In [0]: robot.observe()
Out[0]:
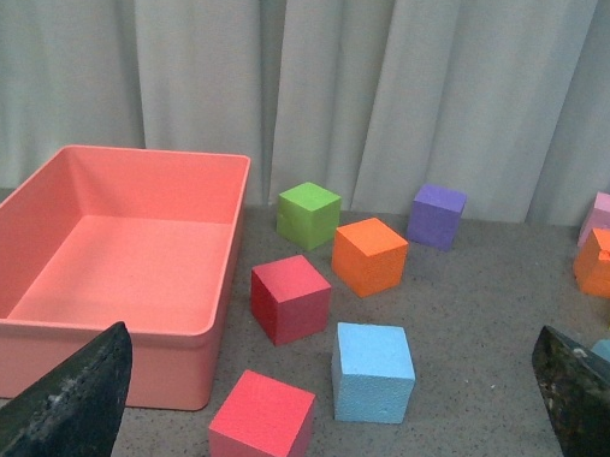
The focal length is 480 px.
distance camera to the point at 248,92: 65.5 cm
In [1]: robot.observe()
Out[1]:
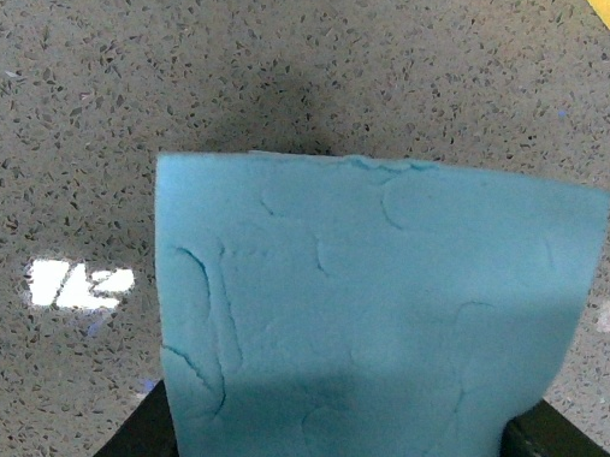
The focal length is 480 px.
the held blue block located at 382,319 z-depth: 6.6 cm
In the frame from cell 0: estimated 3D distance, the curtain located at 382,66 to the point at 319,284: 31.7 cm
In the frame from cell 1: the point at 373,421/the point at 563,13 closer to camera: The point at 373,421
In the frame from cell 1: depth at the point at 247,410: 6.5 cm
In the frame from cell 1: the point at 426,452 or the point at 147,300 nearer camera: The point at 426,452
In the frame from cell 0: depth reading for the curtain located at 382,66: 63.0 cm
